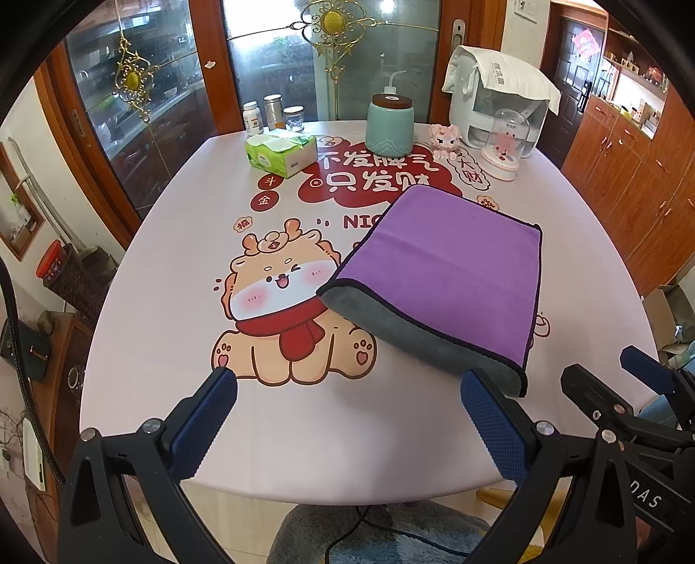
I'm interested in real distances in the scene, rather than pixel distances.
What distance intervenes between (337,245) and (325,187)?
0.158 m

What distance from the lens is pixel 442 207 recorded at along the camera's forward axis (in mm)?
446

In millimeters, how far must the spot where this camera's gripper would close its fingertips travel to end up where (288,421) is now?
187

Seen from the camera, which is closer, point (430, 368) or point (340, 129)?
point (430, 368)

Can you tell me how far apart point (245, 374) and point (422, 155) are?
587 mm

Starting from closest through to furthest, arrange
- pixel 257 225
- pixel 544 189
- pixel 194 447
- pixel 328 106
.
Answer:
pixel 194 447
pixel 257 225
pixel 544 189
pixel 328 106

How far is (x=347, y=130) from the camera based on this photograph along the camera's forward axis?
63.7 cm

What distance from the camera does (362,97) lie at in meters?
0.665

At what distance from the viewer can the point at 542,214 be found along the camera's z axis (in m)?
0.459

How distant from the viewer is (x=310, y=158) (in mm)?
518

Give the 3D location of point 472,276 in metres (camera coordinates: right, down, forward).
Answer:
(0.188, -0.027, 0.365)

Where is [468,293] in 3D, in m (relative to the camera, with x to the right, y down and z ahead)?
(0.171, -0.001, 0.349)

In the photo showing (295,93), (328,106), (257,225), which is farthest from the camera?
(328,106)

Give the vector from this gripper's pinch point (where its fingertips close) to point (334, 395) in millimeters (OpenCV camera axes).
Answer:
(-12, 79, 156)

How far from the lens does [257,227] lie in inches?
16.99

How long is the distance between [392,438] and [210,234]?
1.410 ft

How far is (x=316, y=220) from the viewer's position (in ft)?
1.431

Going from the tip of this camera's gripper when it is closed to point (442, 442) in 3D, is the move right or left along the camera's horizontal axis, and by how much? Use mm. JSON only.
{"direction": "right", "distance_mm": 108}

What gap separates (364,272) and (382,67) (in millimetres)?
673

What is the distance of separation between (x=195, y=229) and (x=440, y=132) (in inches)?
22.17

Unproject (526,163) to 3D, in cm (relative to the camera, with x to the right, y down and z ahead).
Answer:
(53.0, -38.6, 58.5)

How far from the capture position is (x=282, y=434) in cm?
26.3

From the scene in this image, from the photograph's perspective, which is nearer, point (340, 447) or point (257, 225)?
point (340, 447)

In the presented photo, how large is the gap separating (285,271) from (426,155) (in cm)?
45.0

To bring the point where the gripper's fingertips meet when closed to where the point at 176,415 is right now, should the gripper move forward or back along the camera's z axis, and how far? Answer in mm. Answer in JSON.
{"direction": "back", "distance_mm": 60}

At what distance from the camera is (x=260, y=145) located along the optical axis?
47.8cm

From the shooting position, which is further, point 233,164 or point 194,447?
point 233,164
